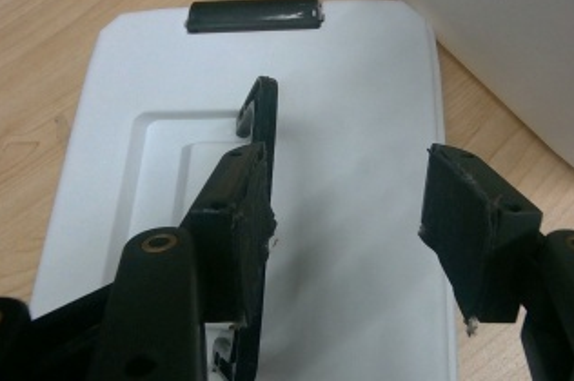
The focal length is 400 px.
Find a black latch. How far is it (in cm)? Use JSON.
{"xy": [255, 15], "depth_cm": 19.6}
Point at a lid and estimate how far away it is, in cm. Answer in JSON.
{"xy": [353, 127], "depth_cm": 17.8}
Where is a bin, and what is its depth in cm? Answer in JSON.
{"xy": [553, 35], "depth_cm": 14.1}
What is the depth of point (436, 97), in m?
0.179
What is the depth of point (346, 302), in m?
0.157
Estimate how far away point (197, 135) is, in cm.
18.8
